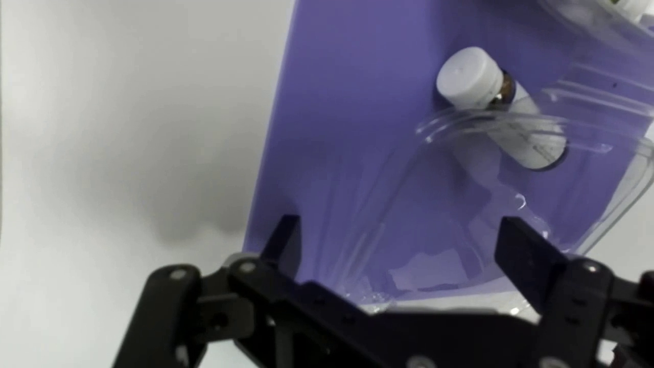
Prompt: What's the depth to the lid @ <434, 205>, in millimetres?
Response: Somewhere near 193 millimetres.

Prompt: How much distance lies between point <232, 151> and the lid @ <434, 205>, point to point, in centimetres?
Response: It comes to 10.8 centimetres.

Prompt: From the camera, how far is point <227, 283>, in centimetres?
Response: Approximately 11.4 centimetres.

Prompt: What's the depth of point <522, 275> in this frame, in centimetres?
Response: Roughly 14.0 centimetres.

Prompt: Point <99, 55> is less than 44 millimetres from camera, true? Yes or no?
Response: no

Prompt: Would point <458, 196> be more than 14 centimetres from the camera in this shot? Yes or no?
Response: yes

